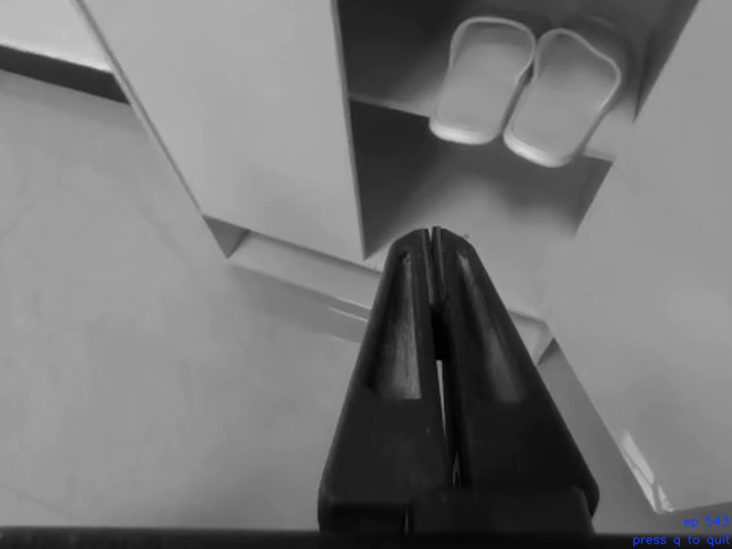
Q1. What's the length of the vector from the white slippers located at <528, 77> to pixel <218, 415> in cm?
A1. 68.0cm.

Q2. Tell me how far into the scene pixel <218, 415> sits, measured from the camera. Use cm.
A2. 83.5cm.

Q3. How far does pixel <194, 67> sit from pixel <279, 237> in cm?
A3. 29.7cm.

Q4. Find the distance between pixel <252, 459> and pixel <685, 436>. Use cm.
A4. 60.7cm.

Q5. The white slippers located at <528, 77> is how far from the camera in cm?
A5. 55.3cm.

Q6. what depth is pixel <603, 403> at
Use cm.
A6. 58.5cm.

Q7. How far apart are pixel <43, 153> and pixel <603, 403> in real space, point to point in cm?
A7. 120.3cm.

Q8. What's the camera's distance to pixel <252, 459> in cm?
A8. 80.1cm.

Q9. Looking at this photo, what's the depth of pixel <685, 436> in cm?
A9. 45.4cm.

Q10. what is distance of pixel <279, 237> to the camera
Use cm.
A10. 77.6cm.

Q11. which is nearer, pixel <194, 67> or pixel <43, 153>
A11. Pixel <194, 67>.

